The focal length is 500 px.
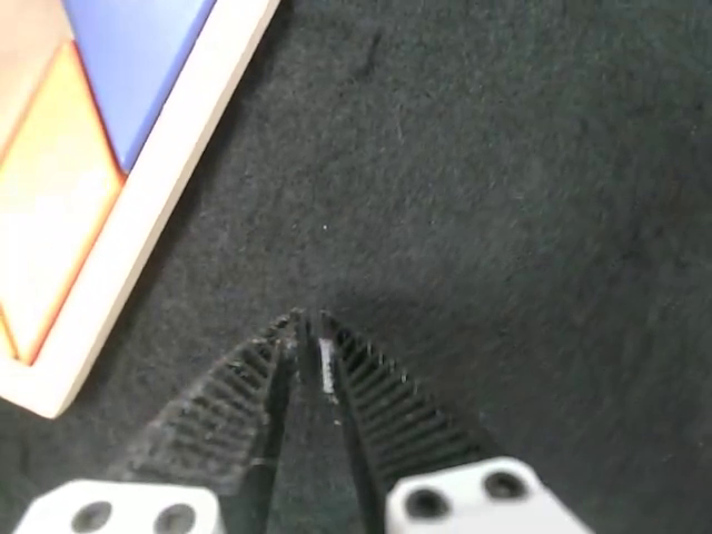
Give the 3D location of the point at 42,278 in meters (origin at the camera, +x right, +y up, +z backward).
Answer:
(-0.078, -0.005, -0.129)

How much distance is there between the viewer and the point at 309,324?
0.137 meters

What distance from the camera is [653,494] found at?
15.1cm

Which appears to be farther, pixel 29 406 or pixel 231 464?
pixel 29 406

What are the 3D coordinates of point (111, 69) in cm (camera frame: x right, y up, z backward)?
(-5.8, 4.6, -12.4)

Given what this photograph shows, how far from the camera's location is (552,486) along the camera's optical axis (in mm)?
148

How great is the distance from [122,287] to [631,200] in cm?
13.9

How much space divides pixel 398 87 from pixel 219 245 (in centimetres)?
6.3

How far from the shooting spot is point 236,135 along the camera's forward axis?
0.429ft

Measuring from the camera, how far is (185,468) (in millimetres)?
82

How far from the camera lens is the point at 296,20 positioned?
129 millimetres

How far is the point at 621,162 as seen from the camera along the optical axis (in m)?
0.139

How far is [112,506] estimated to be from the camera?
0.073 m

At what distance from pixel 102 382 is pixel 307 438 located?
0.057 m

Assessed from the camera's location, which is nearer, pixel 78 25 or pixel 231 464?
pixel 231 464

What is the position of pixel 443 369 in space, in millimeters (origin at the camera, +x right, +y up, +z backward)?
(26, -31, -142)

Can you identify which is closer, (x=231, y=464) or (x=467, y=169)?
(x=231, y=464)

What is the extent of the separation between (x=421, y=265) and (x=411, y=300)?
1.0 centimetres

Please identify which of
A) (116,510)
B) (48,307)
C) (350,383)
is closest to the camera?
(116,510)

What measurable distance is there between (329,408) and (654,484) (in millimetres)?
100

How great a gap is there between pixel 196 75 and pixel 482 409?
118 mm

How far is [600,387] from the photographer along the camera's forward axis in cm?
14.6

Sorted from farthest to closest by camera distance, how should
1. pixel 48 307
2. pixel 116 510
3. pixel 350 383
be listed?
pixel 48 307 > pixel 350 383 > pixel 116 510
